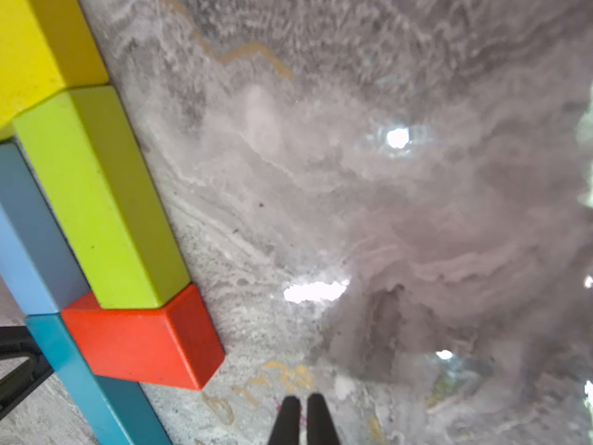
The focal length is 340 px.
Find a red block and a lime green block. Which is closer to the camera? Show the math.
Red block: at (151, 346), depth: about 11.3 cm
Lime green block: at (76, 133), depth: about 8.9 cm
Depths: 8.9 < 11.3
Answer: lime green block
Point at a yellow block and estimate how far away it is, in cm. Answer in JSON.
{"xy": [11, 48], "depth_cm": 8.8}
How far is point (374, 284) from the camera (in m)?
0.087
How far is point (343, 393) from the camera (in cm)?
10.6
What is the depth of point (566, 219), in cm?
6.4
